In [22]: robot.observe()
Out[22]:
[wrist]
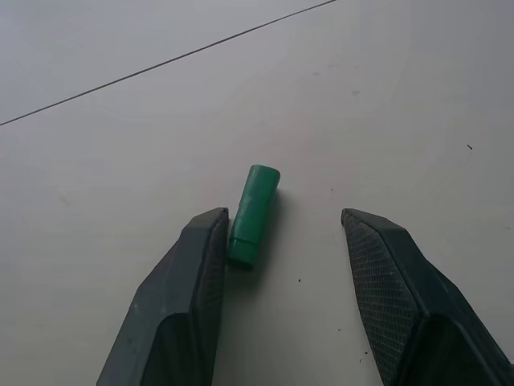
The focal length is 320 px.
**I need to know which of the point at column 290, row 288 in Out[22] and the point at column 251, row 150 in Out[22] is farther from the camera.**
the point at column 251, row 150 in Out[22]

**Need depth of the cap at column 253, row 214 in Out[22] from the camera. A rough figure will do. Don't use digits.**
ten centimetres

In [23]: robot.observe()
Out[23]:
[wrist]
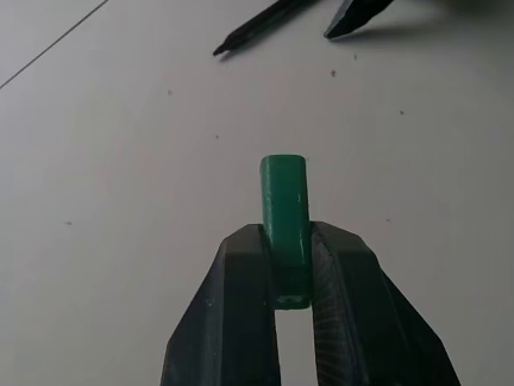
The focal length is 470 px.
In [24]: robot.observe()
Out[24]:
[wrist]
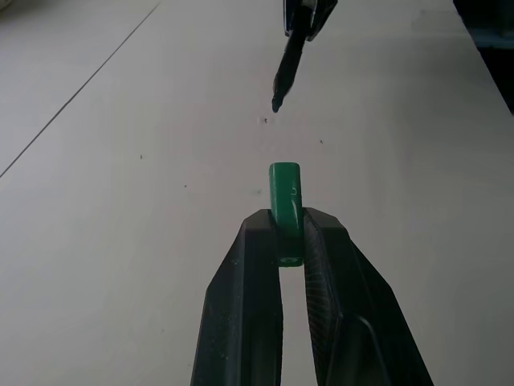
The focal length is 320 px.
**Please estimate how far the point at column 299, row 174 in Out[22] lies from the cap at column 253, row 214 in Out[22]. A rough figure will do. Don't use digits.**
three centimetres

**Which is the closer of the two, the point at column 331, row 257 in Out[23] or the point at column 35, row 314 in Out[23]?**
the point at column 331, row 257 in Out[23]

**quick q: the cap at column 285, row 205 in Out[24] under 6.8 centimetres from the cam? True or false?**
false

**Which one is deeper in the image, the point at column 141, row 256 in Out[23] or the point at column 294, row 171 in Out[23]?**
the point at column 141, row 256 in Out[23]

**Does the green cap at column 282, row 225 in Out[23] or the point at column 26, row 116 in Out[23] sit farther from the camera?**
the point at column 26, row 116 in Out[23]

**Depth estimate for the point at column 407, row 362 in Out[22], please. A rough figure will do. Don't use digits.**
six centimetres

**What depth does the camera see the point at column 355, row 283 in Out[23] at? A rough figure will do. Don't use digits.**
seven centimetres

